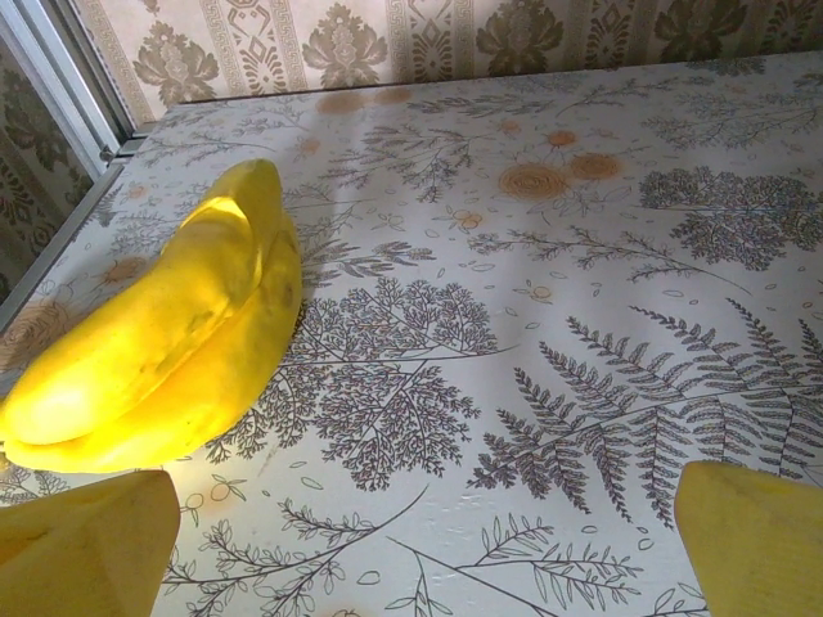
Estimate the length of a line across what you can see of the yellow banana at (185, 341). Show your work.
Real span ≈ 13.6 cm
Endpoints: (55, 471), (295, 233)
Apparent span = sqrt((295 - 55)^2 + (471 - 233)^2) = 338 px
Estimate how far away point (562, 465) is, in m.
0.176
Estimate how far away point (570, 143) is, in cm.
32.6
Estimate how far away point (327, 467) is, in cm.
18.3
